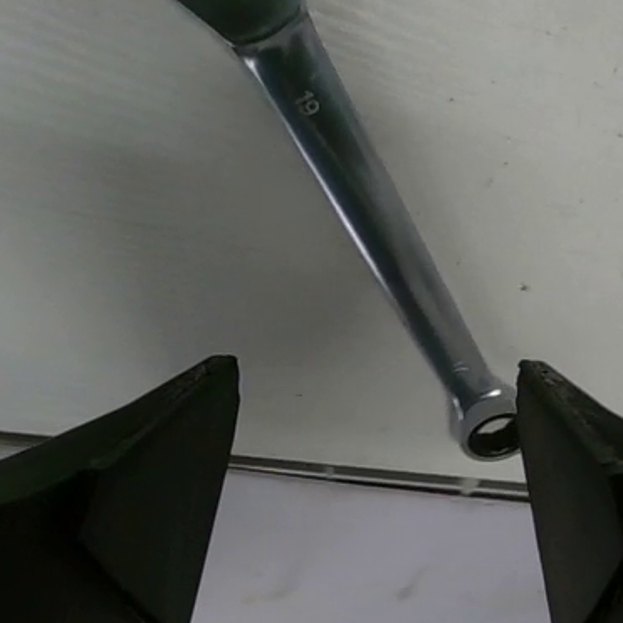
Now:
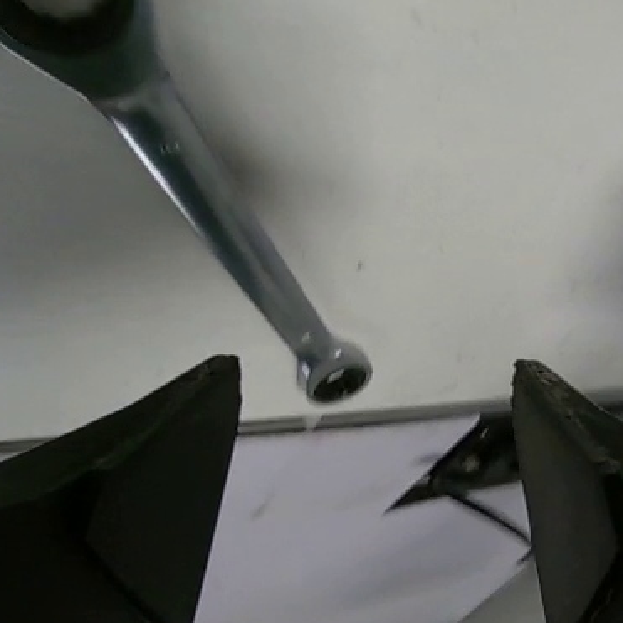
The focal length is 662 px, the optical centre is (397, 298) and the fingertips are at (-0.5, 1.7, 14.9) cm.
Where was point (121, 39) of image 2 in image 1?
out of view
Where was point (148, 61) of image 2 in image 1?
out of view
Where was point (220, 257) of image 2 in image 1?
[368, 252]
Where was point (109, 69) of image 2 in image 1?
[247, 6]
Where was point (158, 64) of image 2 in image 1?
[299, 3]
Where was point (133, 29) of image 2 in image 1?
out of view
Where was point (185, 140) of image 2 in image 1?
[327, 99]
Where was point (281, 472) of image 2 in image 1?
[432, 544]
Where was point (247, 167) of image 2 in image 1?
[404, 152]
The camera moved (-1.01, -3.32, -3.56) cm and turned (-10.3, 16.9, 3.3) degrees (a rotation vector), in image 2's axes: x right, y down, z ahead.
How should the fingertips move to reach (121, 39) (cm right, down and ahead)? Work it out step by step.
Same point in image 1: out of view, so can't triangulate
Depth by eye: about 14.8 cm
Right of the camera = (x - centre x) * depth / focal length = (121 - 397) * 14.8 / 662 = -6.2 cm
Down from the camera = (y - centre y) * depth / focal length = (39 - 298) * 14.8 / 662 = -5.8 cm
From the fingertips = (right, down, depth) - fingertips = (-6.2, -5.8, 14.8) - (-0.5, 1.7, 14.9) = (-5.7, -7.5, -0.1) cm
Would the fingertips close on that exact spot? no
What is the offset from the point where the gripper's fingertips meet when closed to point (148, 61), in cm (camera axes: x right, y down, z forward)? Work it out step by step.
Same point in image 1: out of view, so can't triangulate
Depth by eye: about 15.7 cm
Right of the camera = (x - centre x) * depth / focal length = (148 - 397) * 15.7 / 662 = -5.9 cm
Down from the camera = (y - centre y) * depth / focal length = (61 - 298) * 15.7 / 662 = -5.6 cm
From the fingertips = (right, down, depth) - fingertips = (-5.9, -5.6, 15.7) - (-0.5, 1.7, 14.9) = (-5.4, -7.3, 0.8) cm
Would the fingertips close on that exact spot? no
